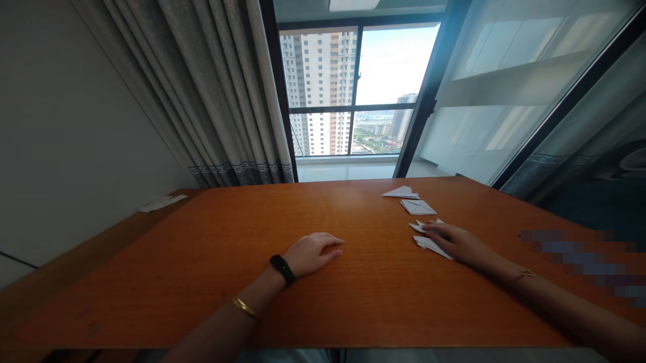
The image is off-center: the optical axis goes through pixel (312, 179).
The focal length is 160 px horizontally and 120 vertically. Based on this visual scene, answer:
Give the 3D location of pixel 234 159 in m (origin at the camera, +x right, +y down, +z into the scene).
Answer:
(-0.532, -0.182, 1.063)

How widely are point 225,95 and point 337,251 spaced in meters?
1.091

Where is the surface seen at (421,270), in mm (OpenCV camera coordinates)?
(213, 237, 306)

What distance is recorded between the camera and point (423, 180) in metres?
0.829

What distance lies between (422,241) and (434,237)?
0.105 ft

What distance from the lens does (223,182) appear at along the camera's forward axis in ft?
3.831

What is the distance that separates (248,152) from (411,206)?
1011mm

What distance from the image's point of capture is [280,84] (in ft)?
2.980

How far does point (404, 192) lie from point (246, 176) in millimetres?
1041

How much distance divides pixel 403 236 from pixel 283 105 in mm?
1051

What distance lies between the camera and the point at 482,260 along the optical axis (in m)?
0.292

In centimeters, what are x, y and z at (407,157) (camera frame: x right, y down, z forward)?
(77.2, -24.1, 127.6)

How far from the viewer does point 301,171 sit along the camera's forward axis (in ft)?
10.178

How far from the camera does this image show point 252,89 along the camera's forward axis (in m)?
0.766

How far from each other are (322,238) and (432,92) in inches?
50.75

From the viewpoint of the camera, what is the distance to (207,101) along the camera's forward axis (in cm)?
80.7

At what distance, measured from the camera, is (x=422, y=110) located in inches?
40.63

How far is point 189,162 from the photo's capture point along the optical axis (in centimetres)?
109.5
